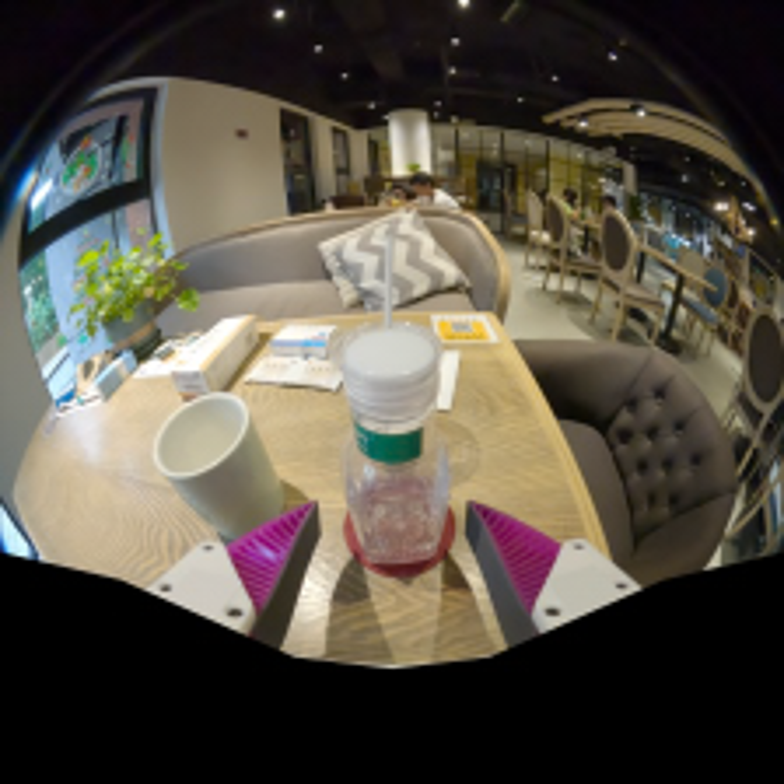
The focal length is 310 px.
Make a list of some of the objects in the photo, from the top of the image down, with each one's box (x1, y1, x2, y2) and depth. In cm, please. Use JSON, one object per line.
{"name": "wooden dining chair", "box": [525, 189, 550, 266], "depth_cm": 287.5}
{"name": "wooden dining chair", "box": [542, 196, 602, 301], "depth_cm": 205.0}
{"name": "gray sofa", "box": [158, 206, 511, 336], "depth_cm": 133.3}
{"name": "wooden dining chair", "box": [592, 210, 665, 343], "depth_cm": 142.2}
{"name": "zigzag pattern pillow", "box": [332, 210, 469, 312], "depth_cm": 107.4}
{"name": "clear plastic bottle", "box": [340, 322, 452, 564], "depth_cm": 14.1}
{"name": "white ceramic cup", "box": [154, 392, 284, 539], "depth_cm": 22.4}
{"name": "red coaster", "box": [343, 508, 455, 578], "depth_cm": 21.8}

